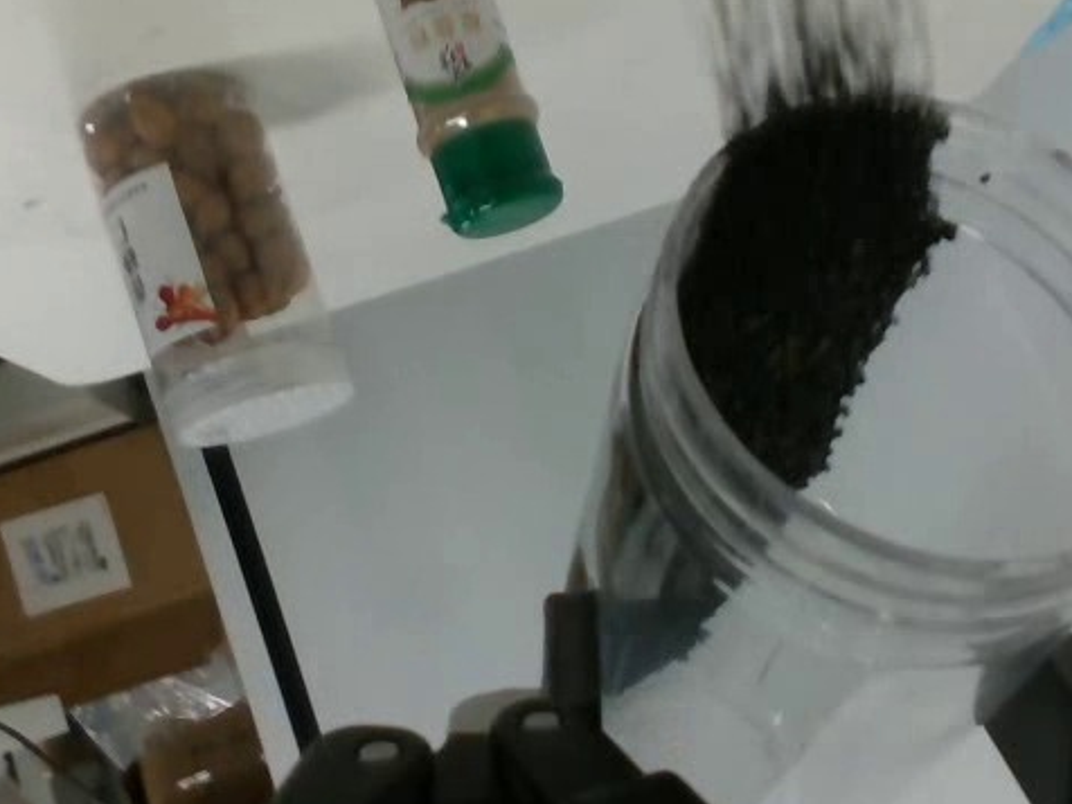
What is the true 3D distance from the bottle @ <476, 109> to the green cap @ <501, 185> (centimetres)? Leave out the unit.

2

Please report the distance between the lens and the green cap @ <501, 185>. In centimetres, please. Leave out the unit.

39

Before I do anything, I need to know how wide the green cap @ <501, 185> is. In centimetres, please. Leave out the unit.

3

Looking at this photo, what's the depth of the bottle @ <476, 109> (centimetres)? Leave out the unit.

39

